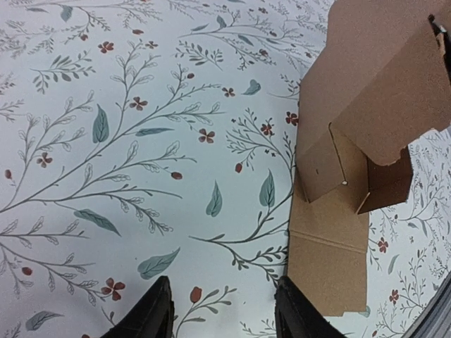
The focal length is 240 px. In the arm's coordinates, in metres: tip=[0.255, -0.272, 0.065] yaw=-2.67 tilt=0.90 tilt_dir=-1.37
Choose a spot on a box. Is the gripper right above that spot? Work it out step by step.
Box: at (376, 89)
Spot straight below the gripper: (194, 280)
Offset right in the picture ≈ 0.075 m
Offset up in the picture ≈ 0.095 m
Picture right, in the arm's axes = (cos(yaw), sin(yaw)) = (cos(-2.67), sin(-2.67)) = (-0.891, -0.454)
Picture up, in the arm's axes = (-sin(yaw), cos(yaw)) = (0.454, -0.891)
Move = offset right · picture right + offset up · picture up = 0.075 · (-0.891, -0.454) + 0.095 · (0.454, -0.891) = (-0.024, -0.119) m
Target = tip + move = (0.255, -0.272) + (-0.024, -0.119) = (0.231, -0.391) m
Length of the move = √((-0.024)² + (-0.119)²) = 0.121 m
Lined up (within 0.02 m)? 0.121 ≥ 0.02, so no
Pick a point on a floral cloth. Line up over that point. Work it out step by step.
Floral cloth: at (149, 121)
Spot straight below the gripper: (194, 280)
Offset right in the picture ≈ -0.042 m
Offset up in the picture ≈ 0.114 m
Picture right, in the arm's axes = (cos(yaw), sin(yaw)) = (cos(-2.67), sin(-2.67)) = (-0.891, -0.454)
Picture up, in the arm's axes = (-sin(yaw), cos(yaw)) = (0.454, -0.891)
Move = offset right · picture right + offset up · picture up = -0.042 · (-0.891, -0.454) + 0.114 · (0.454, -0.891) = (0.089, -0.083) m
Target = tip + move = (0.255, -0.272) + (0.089, -0.083) = (0.344, -0.355) m
Length of the move = √(0.089² + (-0.083)²) = 0.122 m
Lined up to begin with (within 0.02 m)? 0.122 ≥ 0.02, so no
